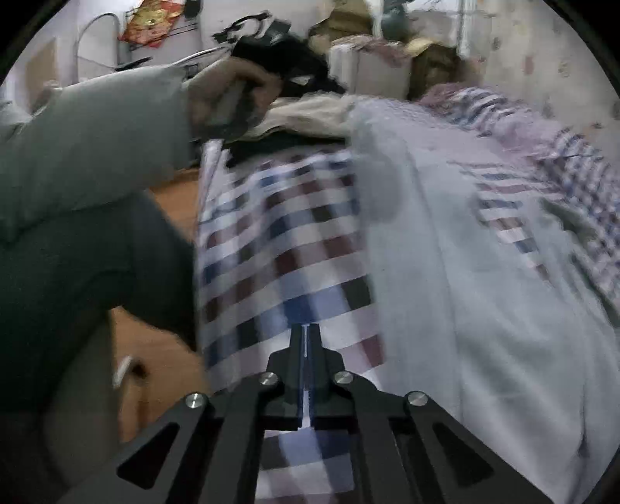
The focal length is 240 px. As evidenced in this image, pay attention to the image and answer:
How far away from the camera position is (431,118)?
65.6 centimetres

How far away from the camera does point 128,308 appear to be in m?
0.276

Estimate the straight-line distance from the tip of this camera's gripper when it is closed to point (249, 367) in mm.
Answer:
75

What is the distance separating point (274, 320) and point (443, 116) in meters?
1.007

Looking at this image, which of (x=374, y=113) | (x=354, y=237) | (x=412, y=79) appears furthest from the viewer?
(x=412, y=79)

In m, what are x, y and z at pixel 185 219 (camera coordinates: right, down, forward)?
(-0.728, -0.290, 1.289)

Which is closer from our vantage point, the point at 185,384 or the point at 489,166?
the point at 489,166

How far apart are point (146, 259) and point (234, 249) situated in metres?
0.132

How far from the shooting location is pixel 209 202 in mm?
340

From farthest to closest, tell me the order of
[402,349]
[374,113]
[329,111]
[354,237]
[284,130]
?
[374,113]
[329,111]
[284,130]
[354,237]
[402,349]

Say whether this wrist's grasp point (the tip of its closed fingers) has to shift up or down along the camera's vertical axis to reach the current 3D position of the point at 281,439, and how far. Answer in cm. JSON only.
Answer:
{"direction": "down", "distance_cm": 7.3}

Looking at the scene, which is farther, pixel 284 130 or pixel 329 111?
pixel 329 111

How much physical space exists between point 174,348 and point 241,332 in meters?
0.698

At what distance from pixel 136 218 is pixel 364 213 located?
280mm

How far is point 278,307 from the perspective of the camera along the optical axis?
19.6 cm

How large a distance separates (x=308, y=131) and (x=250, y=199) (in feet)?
0.513

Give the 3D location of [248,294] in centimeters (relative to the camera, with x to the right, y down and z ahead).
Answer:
(-5.3, 2.4, 21.7)

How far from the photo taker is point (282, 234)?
237 mm

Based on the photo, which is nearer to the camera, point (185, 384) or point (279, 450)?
point (279, 450)

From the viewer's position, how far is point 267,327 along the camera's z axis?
0.189 metres

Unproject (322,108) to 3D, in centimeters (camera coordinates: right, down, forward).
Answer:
(3.3, -33.0, 41.5)

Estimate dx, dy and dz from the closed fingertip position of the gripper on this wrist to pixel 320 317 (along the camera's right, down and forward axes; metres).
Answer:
(0.010, 0.002, 0.054)

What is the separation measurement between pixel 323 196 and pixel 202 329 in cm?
19.8

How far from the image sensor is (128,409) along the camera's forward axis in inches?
21.60

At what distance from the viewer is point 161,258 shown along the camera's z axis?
11.50 inches

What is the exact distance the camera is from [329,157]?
334mm

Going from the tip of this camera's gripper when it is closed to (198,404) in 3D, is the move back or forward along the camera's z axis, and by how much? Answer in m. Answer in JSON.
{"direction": "back", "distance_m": 0.070}
